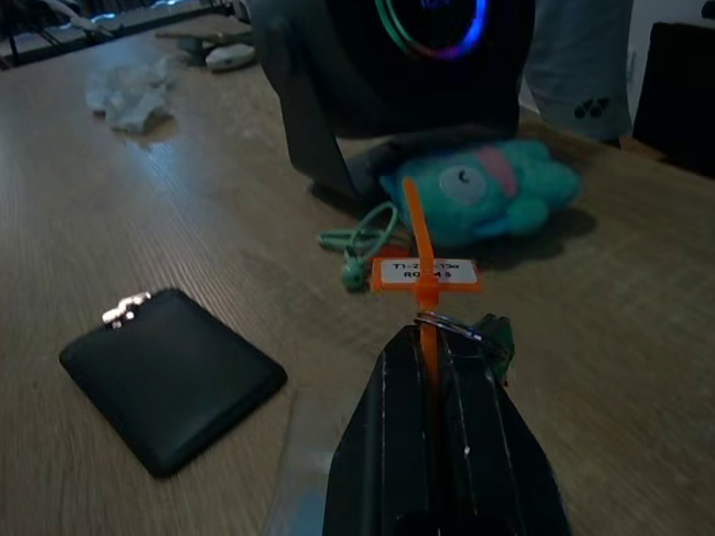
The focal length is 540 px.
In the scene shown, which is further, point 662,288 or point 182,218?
point 182,218

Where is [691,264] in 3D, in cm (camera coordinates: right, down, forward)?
(15.6, -0.2, 24.7)

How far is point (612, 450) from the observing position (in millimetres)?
183

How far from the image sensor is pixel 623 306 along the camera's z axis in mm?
234

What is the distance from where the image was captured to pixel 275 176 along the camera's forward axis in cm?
40.4

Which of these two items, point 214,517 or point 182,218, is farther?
point 182,218

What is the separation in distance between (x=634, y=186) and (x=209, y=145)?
13.25 inches

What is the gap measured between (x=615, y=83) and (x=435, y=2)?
707mm

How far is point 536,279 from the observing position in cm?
25.8

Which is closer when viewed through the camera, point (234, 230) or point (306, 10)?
point (306, 10)

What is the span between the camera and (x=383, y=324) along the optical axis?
10.11 inches

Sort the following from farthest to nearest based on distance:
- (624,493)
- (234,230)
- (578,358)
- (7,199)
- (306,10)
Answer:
(7,199), (234,230), (306,10), (578,358), (624,493)

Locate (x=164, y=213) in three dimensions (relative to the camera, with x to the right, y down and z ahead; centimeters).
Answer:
(-13.4, -3.8, 39.1)

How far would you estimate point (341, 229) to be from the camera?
13.01 inches

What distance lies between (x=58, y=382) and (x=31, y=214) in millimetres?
214

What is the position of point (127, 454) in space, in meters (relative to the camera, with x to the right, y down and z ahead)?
(-0.093, 0.076, 0.224)

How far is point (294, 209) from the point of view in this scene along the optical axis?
0.361 meters

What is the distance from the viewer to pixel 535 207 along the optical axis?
26.8 cm

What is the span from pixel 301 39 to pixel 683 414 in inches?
9.53

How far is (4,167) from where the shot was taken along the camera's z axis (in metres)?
0.522

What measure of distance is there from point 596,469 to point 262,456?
0.399 feet

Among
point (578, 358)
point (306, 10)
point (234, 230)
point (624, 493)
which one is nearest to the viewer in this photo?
point (624, 493)

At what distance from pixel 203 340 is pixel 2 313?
0.470 feet
